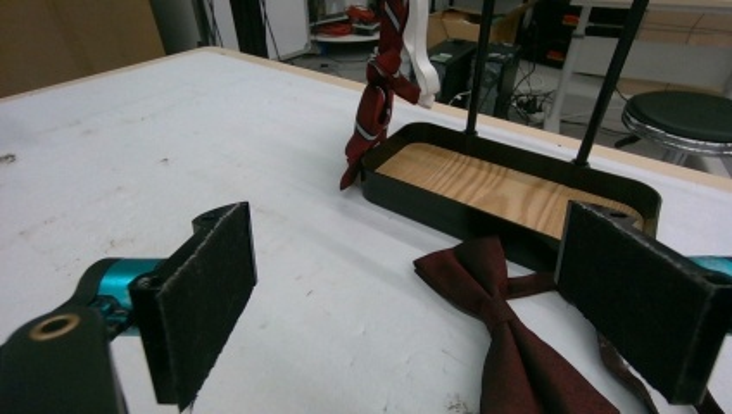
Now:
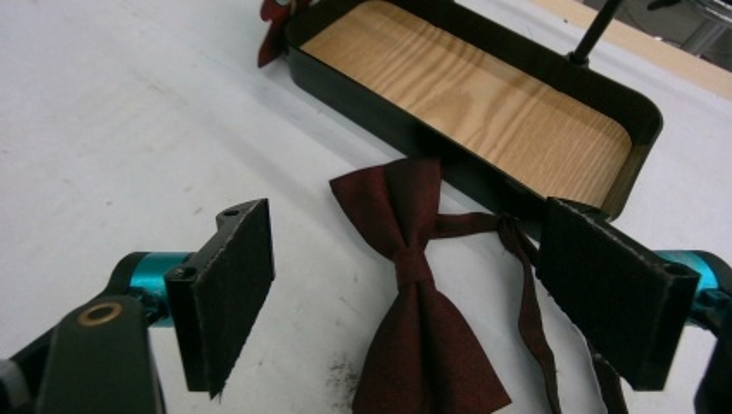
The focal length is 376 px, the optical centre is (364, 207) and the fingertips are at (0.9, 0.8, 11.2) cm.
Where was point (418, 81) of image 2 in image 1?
[463, 190]
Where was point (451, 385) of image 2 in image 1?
[562, 398]
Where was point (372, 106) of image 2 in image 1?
[431, 208]
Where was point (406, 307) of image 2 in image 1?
[505, 339]
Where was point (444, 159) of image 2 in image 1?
[501, 237]
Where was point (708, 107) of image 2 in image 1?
[694, 192]
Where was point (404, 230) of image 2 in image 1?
[485, 285]
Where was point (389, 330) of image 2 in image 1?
[495, 360]
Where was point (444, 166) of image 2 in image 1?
[502, 243]
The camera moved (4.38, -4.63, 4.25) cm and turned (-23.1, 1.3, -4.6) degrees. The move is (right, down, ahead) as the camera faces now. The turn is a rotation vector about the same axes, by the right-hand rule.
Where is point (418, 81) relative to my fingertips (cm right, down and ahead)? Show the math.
In image 1: (463, 190)
Lens distortion: small
With the camera's turn undone = (463, 190) rotated by (23.1, -1.3, 4.6) degrees = (471, 36)
Disparity in x = 471 − 418 = 53 px
Pixels from centre = 471 − 364 = 107 px
Depth = (focal length × move right − pixels from centre × move ahead) ÷ disparity = (376 × 4.38 − 107 × 4.25) ÷ 53 = (1646.88 − 454.75) ÷ 53 = 1192.13 ÷ 53 = 22.5 cm
Right of the camera = (x − centre x) × depth ÷ focal length = (418 − 364) × 22.5 ÷ 376 = 3.2 cm
Down from the camera = (y − centre y) × depth ÷ focal length = (81 − 207) × 22.5 ÷ 376 = -7.5 cm
Offset = (right, down, depth) − fingertips = (3.2, -7.5, 22.5) − (0.9, 0.8, 11.2) = (2.3, -8.3, 11.3) cm
Would closing now pinch that exact spot? no
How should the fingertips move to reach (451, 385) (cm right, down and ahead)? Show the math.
In image 1: (562, 398)
Lens distortion: small
With the camera's turn undone = (562, 398) rotated by (23.1, -1.3, 4.6) degrees = (521, 244)
Disparity in y = 244 − 385 = -141 px
Pixels from centre = 244 − 207 = 37 px
Depth = (focal length × move down − pixels from centre × move ahead) ÷ disparity = (376 × (-4.63) − 37 × 4.25) ÷ (-141) = (-1740.88 − 157.25) ÷ (-141) = -1898.13 ÷ (-141) = 13.5 cm
Right of the camera = (x − centre x) × depth ÷ focal length = (451 − 364) × 13.5 ÷ 376 = 3.1 cm
Down from the camera = (y − centre y) × depth ÷ focal length = (385 − 207) × 13.5 ÷ 376 = 6.4 cm
Offset = (right, down, depth) − fingertips = (3.1, 6.4, 13.5) − (0.9, 0.8, 11.2) = (2.2, 5.6, 2.3) cm
Would closing now pinch that exact spot? no
